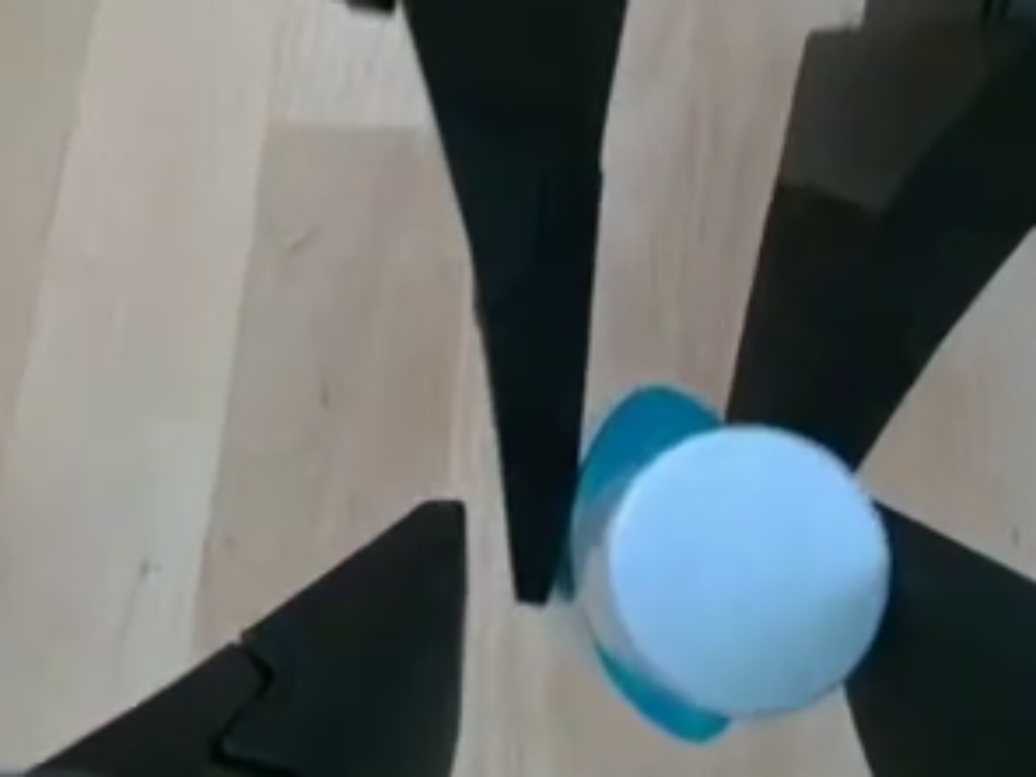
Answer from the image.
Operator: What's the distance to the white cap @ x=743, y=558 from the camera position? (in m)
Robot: ~0.086m
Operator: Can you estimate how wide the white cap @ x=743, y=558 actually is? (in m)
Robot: ~0.022m
